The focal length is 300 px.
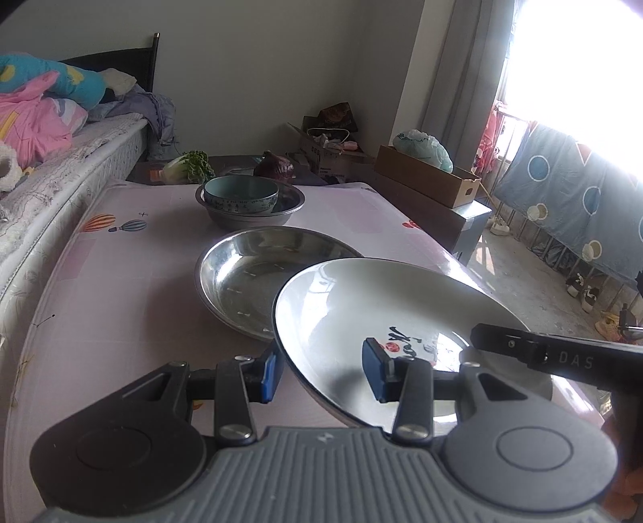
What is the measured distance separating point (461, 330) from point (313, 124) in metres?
1.954

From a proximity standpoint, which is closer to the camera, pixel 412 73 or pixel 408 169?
pixel 408 169

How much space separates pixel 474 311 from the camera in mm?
210

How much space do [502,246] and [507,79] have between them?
5.160 feet

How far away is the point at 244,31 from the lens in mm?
1352

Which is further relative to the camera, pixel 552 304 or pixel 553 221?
pixel 553 221

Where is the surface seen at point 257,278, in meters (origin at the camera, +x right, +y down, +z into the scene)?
(-0.078, 0.004, 0.346)

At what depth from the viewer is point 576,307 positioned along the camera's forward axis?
1.510 meters

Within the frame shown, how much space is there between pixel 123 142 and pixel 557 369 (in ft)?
4.000

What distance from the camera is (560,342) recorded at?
12.5 cm

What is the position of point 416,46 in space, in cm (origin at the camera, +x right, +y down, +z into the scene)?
(49.9, -124.4, 123.9)

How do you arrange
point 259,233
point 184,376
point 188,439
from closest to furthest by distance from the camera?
point 188,439
point 184,376
point 259,233

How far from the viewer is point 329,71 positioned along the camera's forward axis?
5.572 feet

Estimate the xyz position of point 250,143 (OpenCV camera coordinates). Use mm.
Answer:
(-491, -867, 1823)

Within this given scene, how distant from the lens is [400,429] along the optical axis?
0.062m

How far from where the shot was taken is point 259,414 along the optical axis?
0.213m

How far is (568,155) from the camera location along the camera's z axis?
1587 millimetres

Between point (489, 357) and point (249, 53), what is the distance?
6.583 feet

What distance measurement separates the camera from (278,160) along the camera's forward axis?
27.39 inches

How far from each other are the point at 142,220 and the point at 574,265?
254.6cm

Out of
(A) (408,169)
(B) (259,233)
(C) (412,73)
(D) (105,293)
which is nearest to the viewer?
(D) (105,293)

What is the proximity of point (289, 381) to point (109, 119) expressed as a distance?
1.433 meters

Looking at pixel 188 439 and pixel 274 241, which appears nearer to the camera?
pixel 188 439
